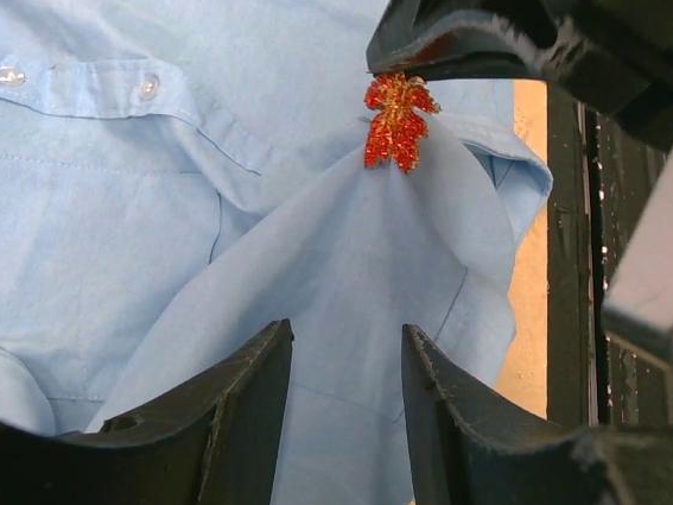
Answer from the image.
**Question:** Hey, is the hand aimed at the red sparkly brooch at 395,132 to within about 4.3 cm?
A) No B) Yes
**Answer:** B

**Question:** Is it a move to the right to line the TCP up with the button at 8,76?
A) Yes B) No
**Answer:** B

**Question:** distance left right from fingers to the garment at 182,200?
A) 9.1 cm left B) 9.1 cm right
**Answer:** A

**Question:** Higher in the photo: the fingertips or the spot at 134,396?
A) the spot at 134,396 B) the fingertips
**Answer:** B

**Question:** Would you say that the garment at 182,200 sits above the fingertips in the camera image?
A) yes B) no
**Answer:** A

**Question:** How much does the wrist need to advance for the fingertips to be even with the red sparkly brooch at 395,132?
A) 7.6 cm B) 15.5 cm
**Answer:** A

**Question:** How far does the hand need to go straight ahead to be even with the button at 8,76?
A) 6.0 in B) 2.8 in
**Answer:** A

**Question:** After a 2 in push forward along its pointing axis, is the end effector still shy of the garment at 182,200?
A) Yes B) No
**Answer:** A

